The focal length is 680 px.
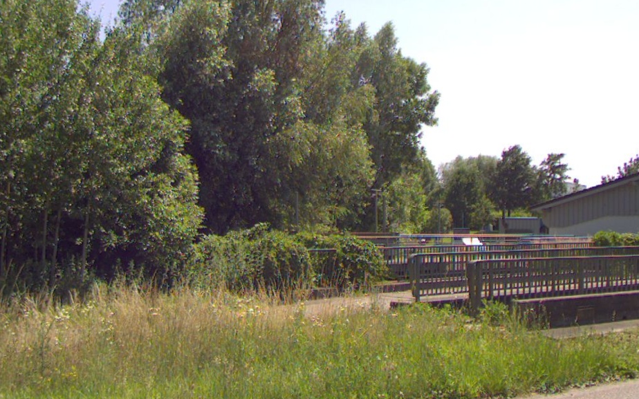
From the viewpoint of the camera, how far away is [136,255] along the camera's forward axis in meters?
18.0

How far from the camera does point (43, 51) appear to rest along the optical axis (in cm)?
1548

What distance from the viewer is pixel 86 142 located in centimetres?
1741

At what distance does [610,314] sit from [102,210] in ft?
39.4

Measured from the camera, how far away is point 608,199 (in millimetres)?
34534

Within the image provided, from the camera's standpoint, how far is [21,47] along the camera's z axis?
52.7ft

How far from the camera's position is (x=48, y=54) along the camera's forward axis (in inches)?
621

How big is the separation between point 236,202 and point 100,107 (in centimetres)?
1085

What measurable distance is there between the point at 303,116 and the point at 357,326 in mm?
23159

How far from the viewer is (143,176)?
17499 mm

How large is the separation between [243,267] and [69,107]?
19.7 feet

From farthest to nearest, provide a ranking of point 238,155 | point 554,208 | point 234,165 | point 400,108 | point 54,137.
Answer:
point 400,108 > point 554,208 > point 238,155 > point 234,165 > point 54,137

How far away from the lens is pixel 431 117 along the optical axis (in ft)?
164

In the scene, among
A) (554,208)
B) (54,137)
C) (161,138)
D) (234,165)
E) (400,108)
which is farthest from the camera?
(400,108)

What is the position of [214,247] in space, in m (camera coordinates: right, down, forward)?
(-3.32, 1.45, 20.88)

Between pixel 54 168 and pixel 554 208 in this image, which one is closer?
pixel 54 168

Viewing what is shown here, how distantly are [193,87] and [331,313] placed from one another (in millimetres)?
20639

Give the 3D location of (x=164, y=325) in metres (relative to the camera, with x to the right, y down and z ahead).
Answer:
(-1.88, 1.45, 8.00)

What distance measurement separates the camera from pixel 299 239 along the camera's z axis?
18.7 m

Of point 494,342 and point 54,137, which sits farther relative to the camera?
point 54,137

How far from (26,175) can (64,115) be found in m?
2.02

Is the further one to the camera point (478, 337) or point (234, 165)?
point (234, 165)

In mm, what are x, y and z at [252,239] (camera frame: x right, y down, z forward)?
(-1923, 1082, 18911)
